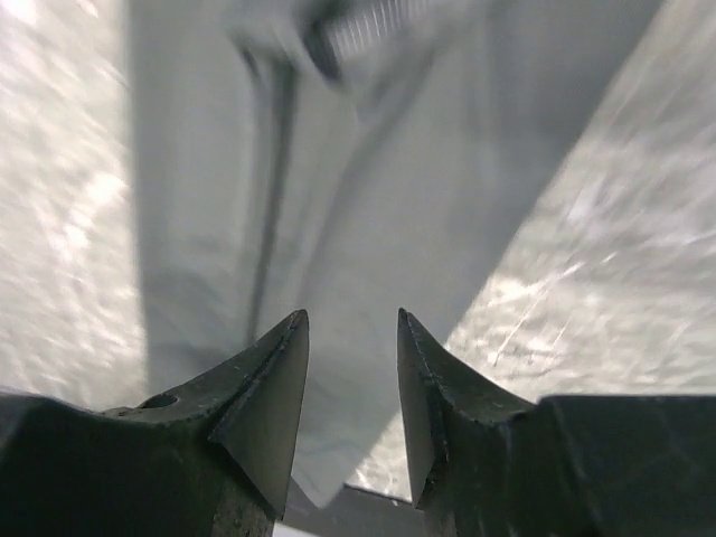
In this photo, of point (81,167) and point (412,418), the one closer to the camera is point (412,418).
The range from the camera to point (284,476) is 11.1 cm.
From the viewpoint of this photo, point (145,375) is 44.3 cm away.
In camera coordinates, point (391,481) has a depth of 38.9 cm.
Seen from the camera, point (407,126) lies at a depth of 21.1 cm.
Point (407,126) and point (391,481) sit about 31.3 cm from each other.
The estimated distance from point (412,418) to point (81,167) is 31.7 cm.
